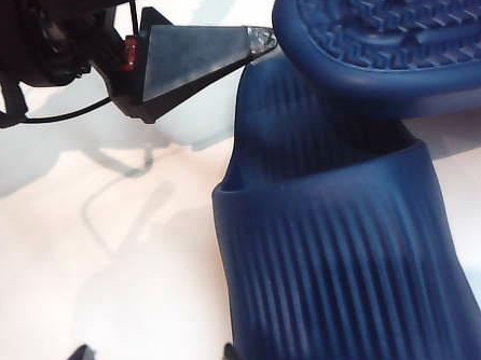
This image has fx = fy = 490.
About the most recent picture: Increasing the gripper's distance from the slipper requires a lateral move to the left.
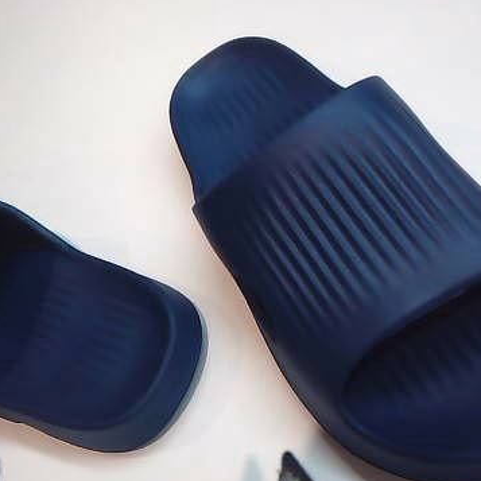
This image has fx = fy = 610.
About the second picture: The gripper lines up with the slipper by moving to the right.
